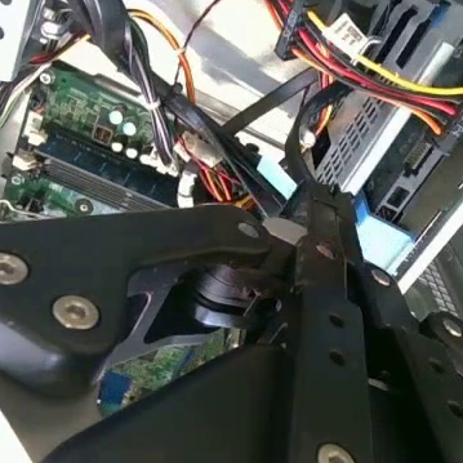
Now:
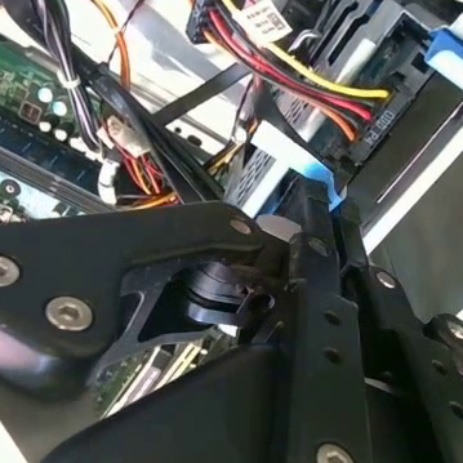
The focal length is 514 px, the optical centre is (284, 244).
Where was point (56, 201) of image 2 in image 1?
hidden
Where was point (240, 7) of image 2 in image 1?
[327, 24]
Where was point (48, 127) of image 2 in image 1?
[119, 146]
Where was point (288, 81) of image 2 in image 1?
[374, 86]
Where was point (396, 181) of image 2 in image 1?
out of view
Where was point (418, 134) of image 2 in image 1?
out of view
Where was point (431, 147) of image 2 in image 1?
out of view
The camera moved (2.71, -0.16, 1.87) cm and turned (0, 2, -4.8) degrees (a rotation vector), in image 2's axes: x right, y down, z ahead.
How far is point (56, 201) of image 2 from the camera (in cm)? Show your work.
Match in image 1: hidden, so can't triangulate
Estimated depth: about 31.5 cm
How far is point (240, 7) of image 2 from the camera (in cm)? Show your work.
Match in image 1: (327, 24)
Lens distortion: small
Without the rotation = (327, 24) rotated by (0, -2, 4.8) degrees = (327, 28)
Parallax in x = 327 - 240 = 87 px
Pixels from centre = 327 - 284 = 43 px
Depth = (focal length * move right - pixels from centre * move ahead) / parallax = (514 * 2.71 - 43 * 1.87) / 87 = (1392.94 - 80.41) / 87 = 1312.53 / 87 = 15.1 cm
